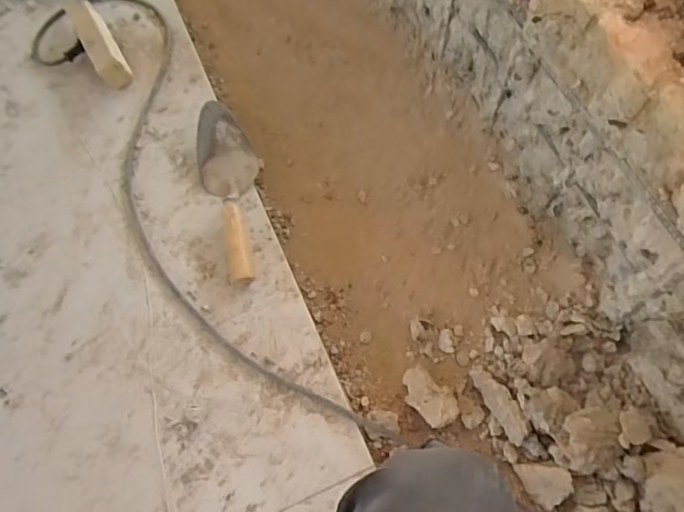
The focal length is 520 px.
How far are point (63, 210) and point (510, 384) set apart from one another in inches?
27.38

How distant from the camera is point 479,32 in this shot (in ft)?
2.462

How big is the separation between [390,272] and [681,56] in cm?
42.8

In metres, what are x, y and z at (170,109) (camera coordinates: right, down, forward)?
(-0.288, -0.245, 0.878)

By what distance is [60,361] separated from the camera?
72.0 centimetres

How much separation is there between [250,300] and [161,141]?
32.4 centimetres

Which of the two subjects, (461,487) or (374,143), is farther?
(374,143)

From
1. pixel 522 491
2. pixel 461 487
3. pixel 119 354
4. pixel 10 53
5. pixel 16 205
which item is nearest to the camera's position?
pixel 461 487

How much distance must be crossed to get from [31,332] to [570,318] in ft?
2.444

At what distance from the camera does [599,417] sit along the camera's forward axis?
607 millimetres

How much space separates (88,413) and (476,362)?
0.515 meters

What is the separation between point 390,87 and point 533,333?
47.9cm

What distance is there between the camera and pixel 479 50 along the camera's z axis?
2.503 feet

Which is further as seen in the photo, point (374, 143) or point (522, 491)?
point (374, 143)

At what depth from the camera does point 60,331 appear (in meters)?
0.733

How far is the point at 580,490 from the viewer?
0.613 m

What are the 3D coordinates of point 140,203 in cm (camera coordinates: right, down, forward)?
(-31.1, -8.1, 81.1)

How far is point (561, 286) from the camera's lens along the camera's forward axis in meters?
0.718

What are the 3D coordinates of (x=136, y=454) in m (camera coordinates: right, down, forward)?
(-0.263, 0.255, 0.672)

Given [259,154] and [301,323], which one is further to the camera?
[259,154]

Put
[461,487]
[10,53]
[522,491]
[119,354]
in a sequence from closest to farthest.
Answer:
[461,487] → [522,491] → [119,354] → [10,53]

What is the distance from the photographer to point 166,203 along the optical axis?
810mm

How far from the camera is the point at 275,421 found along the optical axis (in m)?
0.668
